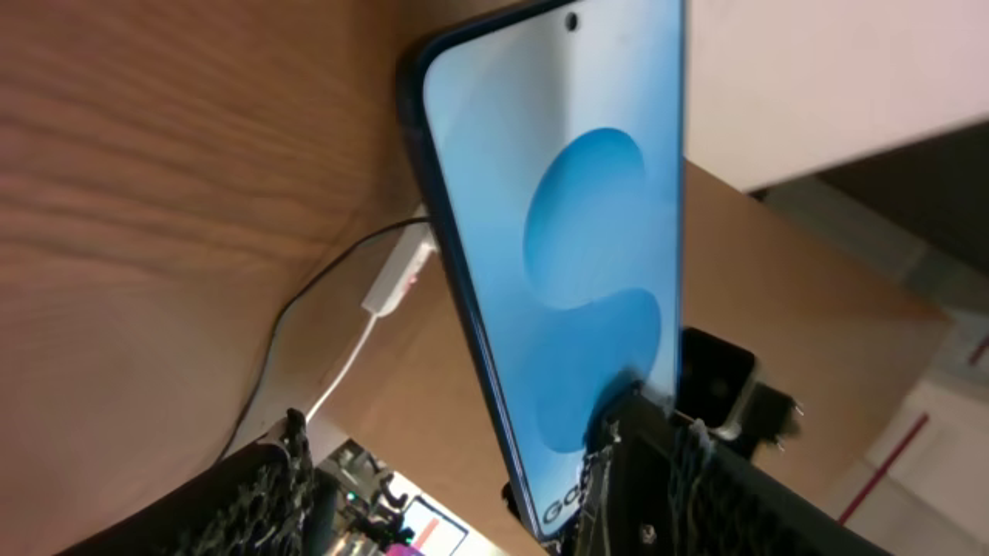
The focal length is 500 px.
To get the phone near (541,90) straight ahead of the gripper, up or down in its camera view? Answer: Should be up.
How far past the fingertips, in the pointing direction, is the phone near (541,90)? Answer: Approx. 2.7 cm.
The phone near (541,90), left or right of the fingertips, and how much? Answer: Best guess: 0.9 cm right.
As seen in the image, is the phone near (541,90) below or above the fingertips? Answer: The phone near (541,90) appears above the fingertips in the image.
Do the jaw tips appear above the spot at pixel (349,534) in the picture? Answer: Yes.
